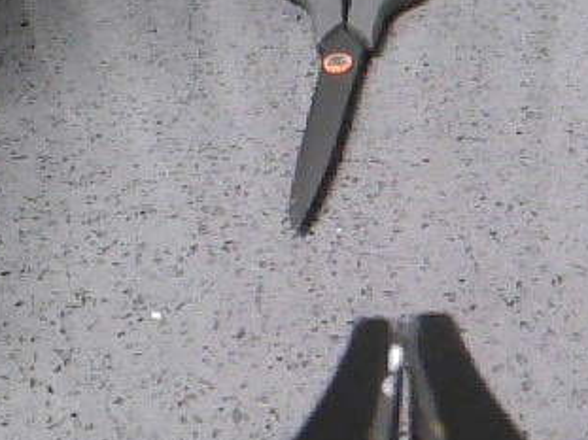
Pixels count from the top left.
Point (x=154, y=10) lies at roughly 396 mm from the camera.
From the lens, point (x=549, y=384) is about 239 mm away.
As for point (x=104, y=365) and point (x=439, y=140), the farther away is point (x=439, y=140).
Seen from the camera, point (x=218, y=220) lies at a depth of 299 mm.
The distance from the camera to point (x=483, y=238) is 278 mm.
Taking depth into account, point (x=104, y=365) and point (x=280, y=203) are 74 mm apart.
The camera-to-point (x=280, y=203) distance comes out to 300 mm.
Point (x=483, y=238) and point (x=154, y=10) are 190 mm apart.
